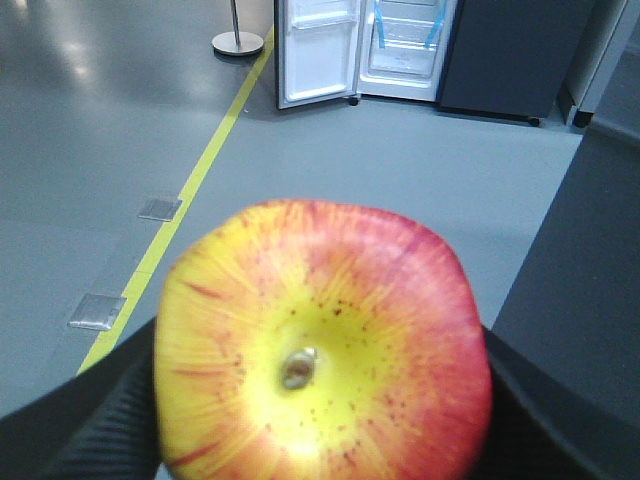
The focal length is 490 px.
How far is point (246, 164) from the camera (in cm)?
191.5
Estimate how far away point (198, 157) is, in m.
1.938
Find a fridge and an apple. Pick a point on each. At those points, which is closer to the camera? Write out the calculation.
Fridge: at (352, 49), depth ~ 211.4 cm
Apple: at (321, 352), depth ~ 9.3 cm
Comparison: 9.3 < 211.4
Closer to the camera: apple
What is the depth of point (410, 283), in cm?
9.3
